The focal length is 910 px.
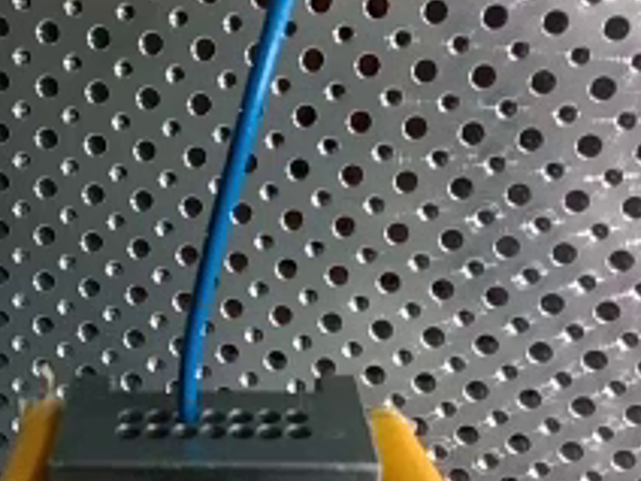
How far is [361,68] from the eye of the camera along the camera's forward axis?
13.45 inches

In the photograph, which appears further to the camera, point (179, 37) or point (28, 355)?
point (28, 355)

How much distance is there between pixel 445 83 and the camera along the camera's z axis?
1.107ft

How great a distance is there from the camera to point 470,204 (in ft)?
1.147

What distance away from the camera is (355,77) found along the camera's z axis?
0.338 meters

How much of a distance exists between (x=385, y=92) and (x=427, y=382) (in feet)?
0.389

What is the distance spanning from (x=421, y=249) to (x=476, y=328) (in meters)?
0.038

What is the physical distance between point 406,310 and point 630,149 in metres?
0.098

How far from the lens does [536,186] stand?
0.346m

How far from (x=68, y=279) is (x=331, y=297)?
109mm

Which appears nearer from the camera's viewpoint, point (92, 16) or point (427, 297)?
point (92, 16)

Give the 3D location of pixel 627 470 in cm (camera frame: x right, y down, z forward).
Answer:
(12.1, 9.2, 37.7)

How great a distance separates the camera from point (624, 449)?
0.374m

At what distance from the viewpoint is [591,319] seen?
359 millimetres

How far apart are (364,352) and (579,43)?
5.37 inches

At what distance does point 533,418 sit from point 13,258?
0.724ft

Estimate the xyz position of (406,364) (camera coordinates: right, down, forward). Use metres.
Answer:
(0.034, 0.050, 0.370)

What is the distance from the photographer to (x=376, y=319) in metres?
0.364

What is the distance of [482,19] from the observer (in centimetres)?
33.2

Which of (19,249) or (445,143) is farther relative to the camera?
(19,249)

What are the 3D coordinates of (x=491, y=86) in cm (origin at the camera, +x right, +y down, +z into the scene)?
(5.9, -5.4, 33.8)
